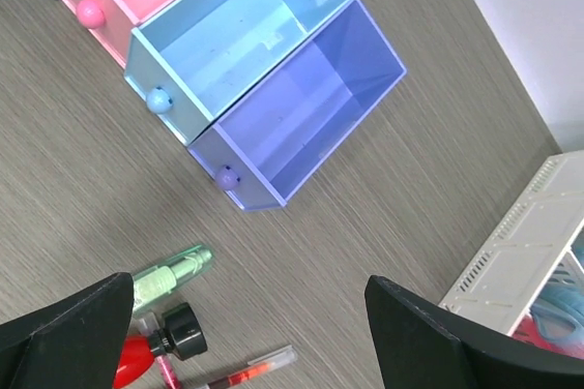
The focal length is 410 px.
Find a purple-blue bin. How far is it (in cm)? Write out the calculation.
Pixel: (279, 133)
Opposite edges: (222, 189), (386, 40)
Size in pixels = sqrt((386 - 222)**2 + (189 - 40)**2) = 222 px
True size ~ 18.2 cm
Depth = focal length * true size / size in pixels = 410 * 18.2 / 222 = 33.6 cm
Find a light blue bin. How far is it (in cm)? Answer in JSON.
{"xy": [205, 49], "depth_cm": 34.3}
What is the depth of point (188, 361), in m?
0.333
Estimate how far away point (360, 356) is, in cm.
39.3
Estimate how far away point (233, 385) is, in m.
0.331
